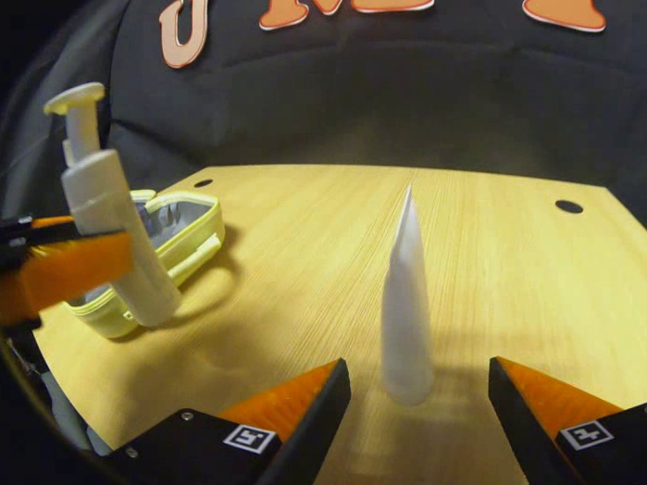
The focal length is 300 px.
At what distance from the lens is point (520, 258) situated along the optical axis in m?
0.306

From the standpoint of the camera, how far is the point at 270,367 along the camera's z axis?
0.247 meters

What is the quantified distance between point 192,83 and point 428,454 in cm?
91.4

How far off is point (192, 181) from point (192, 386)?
2.197 feet

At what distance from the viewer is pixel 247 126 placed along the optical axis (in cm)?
68.2

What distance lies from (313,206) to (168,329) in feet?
1.053

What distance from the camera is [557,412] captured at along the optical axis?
0.221 ft

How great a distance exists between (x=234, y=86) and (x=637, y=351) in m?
0.883

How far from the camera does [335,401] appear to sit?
12.7cm

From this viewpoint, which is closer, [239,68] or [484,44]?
[484,44]

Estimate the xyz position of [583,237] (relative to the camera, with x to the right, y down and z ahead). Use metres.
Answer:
(0.366, -0.007, 0.308)

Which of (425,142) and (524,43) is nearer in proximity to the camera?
(524,43)

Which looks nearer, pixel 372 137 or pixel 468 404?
pixel 468 404

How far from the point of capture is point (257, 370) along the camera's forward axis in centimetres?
24.6

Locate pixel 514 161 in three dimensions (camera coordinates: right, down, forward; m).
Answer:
(0.372, -0.190, 0.488)

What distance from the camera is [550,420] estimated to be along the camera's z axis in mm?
65

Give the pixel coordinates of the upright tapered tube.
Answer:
(406, 313)

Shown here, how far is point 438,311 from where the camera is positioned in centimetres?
26.9
